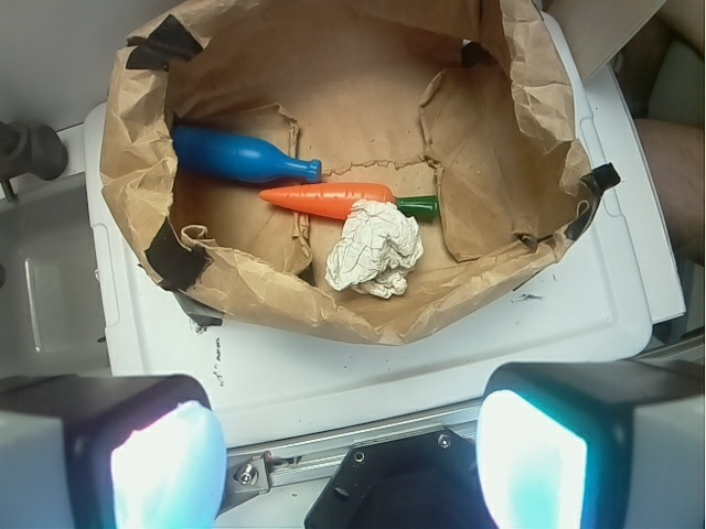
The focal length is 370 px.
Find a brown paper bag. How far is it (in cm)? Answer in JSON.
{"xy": [366, 87], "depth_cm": 28.8}
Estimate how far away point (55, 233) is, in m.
0.315
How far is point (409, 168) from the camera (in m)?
0.283
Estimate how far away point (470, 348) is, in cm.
26.7
